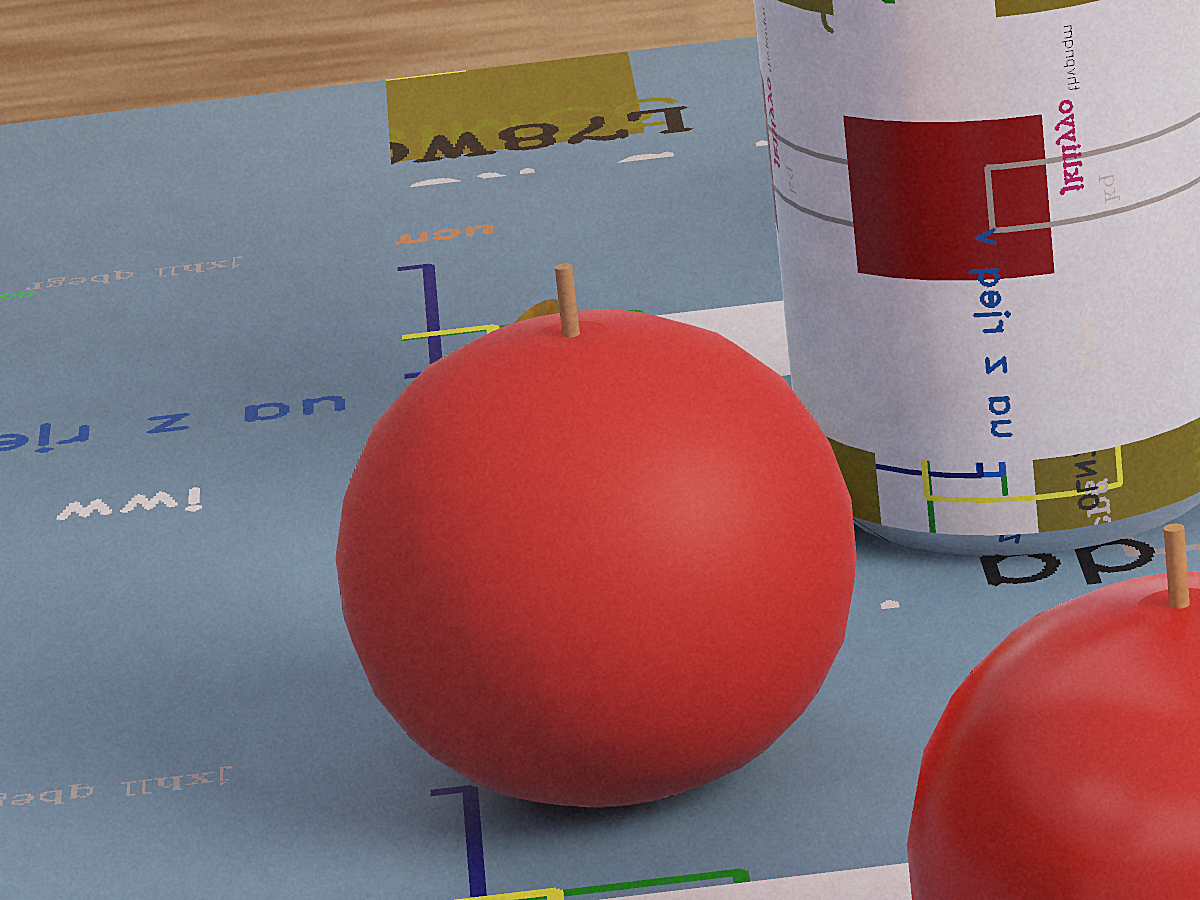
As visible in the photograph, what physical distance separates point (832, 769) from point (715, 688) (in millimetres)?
41

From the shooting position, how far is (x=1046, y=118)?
82.8 cm

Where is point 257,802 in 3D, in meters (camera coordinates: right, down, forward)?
(-0.050, 0.052, 0.803)

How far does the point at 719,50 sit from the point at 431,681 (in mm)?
389

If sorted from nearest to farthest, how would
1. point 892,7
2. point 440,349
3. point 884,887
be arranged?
point 884,887 → point 892,7 → point 440,349

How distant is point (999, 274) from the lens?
837 millimetres

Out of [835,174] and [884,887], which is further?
[835,174]

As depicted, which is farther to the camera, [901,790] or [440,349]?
[440,349]

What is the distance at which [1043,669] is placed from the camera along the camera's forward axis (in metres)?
0.663

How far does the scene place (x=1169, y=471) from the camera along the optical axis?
0.856 m

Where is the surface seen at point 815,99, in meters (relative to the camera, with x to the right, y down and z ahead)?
(0.033, -0.054, 0.841)

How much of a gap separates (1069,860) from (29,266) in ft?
1.439

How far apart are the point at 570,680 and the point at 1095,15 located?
0.145 metres

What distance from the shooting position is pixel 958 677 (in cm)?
81.9

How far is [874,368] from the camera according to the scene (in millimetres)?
852

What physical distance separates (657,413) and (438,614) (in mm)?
41

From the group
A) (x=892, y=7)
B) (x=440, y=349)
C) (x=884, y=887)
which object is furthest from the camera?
(x=440, y=349)

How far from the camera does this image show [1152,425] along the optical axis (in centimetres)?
85.1

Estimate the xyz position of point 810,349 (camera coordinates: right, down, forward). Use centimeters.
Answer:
(3.3, -1.6, 86.4)

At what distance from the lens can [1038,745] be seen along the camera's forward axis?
0.655 m

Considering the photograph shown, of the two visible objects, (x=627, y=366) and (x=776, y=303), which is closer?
(x=627, y=366)

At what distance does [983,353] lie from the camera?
2.764ft

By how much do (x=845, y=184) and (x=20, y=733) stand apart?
15.2 centimetres
